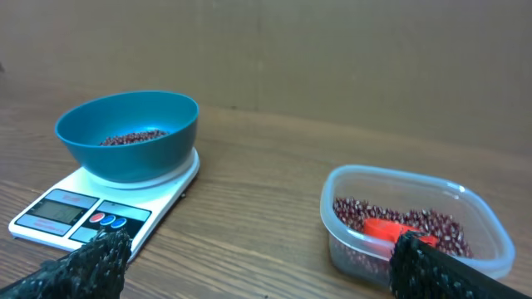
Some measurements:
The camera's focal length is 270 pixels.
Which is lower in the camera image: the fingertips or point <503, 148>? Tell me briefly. In the camera image, the fingertips appear lower than point <503, 148>.
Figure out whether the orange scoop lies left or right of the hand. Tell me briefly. From what I can see, right.
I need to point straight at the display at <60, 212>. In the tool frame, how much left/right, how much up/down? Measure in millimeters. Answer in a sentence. Move the gripper 237 mm to the left and 125 mm down.
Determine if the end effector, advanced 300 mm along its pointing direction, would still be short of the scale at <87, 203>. no
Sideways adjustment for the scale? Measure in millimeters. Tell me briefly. Just about 213 mm to the left.
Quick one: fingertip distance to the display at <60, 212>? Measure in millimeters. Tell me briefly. About 322 mm.
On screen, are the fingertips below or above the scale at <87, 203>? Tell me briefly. In the shot, the fingertips are below the scale at <87, 203>.
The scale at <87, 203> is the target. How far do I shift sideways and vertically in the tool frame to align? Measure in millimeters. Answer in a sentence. The sideways and vertical offset from the gripper's axis to the scale at <87, 203> is 213 mm to the left and 122 mm down.
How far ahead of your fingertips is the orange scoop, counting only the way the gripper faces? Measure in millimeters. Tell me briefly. Approx. 137 mm.
